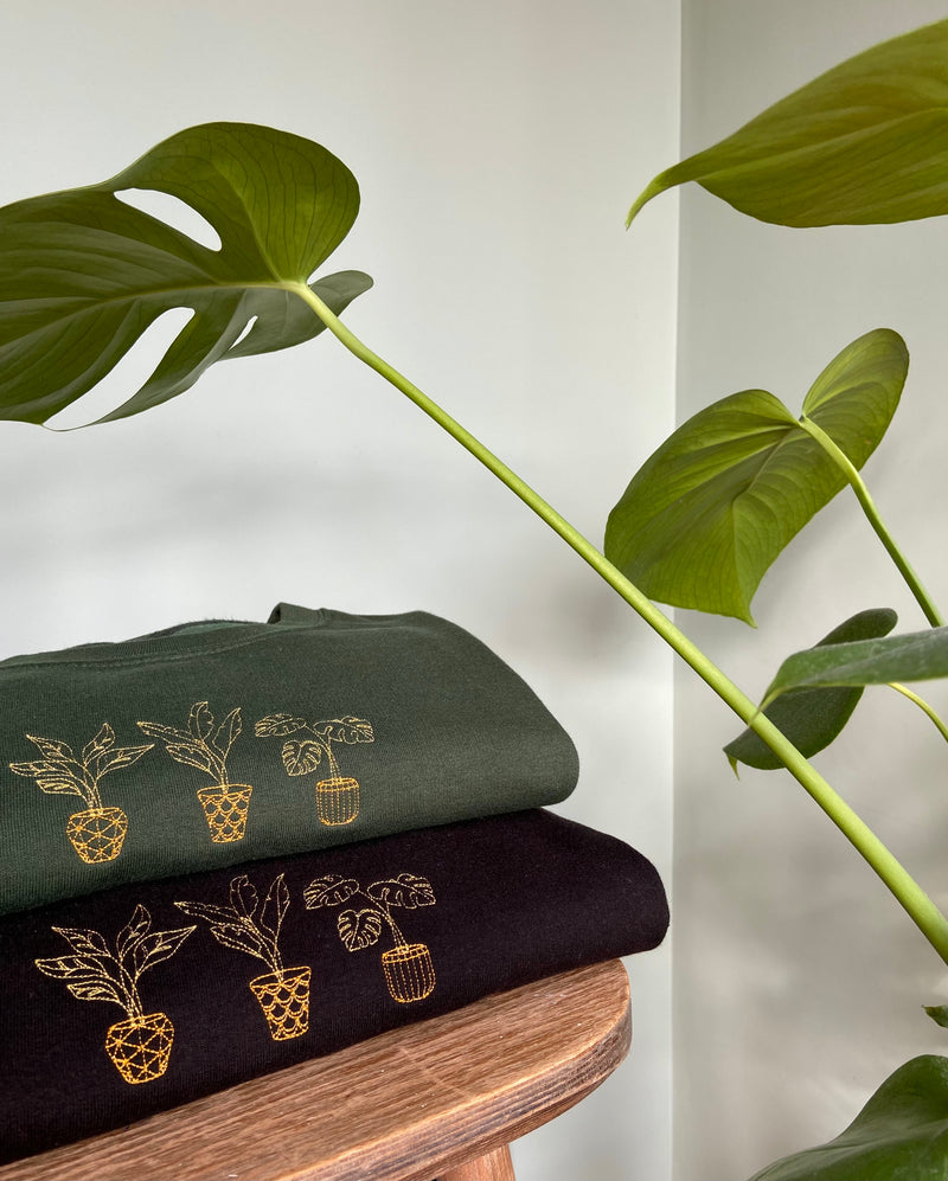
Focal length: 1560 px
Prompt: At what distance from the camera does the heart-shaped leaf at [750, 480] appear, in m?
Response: approximately 0.664 m

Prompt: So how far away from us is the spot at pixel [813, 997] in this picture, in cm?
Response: approximately 85.9 cm

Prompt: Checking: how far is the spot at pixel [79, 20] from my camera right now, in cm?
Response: approximately 73.6 cm

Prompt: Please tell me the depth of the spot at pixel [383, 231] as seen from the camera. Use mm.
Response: approximately 841 mm

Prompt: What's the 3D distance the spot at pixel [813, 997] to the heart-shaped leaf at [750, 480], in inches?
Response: approximately 13.4 in

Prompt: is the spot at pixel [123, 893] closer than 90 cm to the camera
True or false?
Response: true

